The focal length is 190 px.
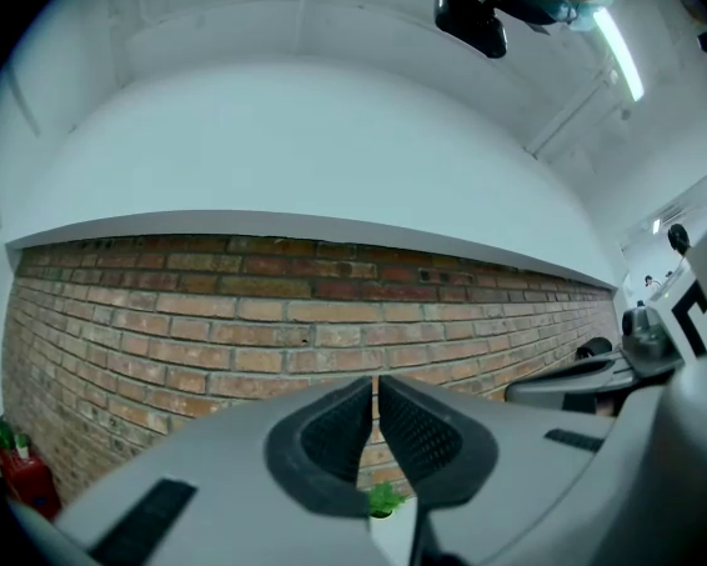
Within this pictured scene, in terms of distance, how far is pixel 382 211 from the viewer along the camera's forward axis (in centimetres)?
40.4

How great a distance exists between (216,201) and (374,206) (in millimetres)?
337

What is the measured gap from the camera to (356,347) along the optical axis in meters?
0.43

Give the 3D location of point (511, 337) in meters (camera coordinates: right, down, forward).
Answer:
(0.557, 0.197, 0.523)

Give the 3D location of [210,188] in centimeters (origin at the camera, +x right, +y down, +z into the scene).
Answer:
(-31.6, -20.6, 34.1)

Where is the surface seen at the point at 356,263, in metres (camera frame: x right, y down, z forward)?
(0.008, -0.054, 0.502)

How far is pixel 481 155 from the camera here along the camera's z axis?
0.69 meters

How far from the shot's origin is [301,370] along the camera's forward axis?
38.6 centimetres

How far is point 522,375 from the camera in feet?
1.57

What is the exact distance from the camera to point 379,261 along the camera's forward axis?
1.696 ft

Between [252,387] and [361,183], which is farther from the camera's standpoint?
[361,183]

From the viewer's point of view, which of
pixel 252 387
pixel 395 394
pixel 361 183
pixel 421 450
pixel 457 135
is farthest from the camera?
pixel 457 135

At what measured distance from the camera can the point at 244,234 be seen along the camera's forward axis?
424mm

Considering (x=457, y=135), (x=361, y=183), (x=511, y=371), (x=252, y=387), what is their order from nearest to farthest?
(x=252, y=387) → (x=361, y=183) → (x=511, y=371) → (x=457, y=135)

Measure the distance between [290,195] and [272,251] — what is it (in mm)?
159

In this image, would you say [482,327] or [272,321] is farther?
[482,327]

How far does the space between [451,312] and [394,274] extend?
209mm

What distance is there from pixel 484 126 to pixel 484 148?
0.52 metres

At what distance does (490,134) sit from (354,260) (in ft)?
4.63

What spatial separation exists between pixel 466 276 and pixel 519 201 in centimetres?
50.1

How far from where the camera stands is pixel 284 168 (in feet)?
1.29

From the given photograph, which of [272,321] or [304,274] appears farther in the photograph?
[304,274]

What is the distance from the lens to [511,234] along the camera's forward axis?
50.8 cm
